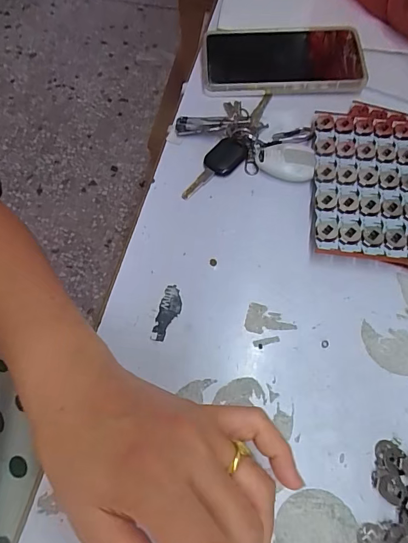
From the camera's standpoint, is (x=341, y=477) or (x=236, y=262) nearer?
(x=341, y=477)

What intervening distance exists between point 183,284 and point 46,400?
0.145 metres

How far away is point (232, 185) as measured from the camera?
0.360 m

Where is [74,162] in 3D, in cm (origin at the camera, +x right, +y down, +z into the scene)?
(-43.5, -36.9, 134.5)

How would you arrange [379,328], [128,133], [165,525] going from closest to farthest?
[165,525] < [379,328] < [128,133]

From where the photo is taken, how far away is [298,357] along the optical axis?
0.293 metres

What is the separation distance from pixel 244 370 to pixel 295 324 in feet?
0.177

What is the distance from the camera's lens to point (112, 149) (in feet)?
4.465

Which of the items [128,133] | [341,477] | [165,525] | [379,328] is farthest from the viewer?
[128,133]

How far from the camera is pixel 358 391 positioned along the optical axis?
282 millimetres

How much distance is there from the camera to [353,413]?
276 mm

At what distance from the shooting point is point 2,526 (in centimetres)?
27.9

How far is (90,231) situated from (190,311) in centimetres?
98.6

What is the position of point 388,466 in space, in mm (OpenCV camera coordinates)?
(120, 127, 260)

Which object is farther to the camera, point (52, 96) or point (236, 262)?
point (52, 96)

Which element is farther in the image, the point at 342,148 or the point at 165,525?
the point at 342,148

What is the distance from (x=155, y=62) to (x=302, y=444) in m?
1.625

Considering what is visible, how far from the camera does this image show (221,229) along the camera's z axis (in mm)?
337

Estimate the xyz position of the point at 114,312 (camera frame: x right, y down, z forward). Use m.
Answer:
(-0.067, 0.031, 0.300)

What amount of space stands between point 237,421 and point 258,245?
15.6cm

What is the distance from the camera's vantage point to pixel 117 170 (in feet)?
4.383

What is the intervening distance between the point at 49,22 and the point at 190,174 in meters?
1.790

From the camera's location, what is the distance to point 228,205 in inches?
13.73
